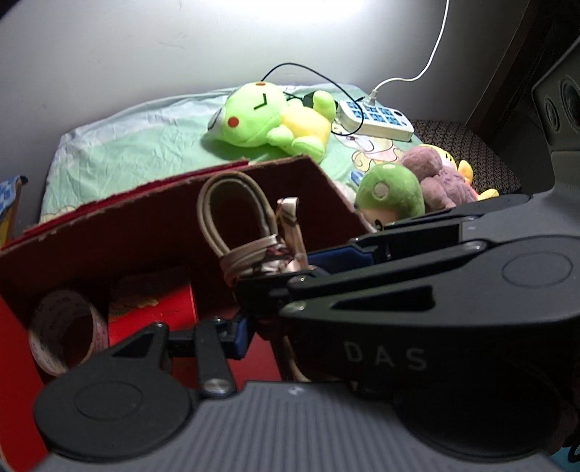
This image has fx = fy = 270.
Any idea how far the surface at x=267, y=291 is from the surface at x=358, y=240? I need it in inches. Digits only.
2.1
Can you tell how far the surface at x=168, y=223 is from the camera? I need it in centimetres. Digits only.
18.8
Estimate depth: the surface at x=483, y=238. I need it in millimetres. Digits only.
73
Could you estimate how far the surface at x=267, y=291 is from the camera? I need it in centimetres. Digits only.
11.7
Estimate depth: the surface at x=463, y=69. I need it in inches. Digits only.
33.1
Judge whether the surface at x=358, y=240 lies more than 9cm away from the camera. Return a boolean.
True
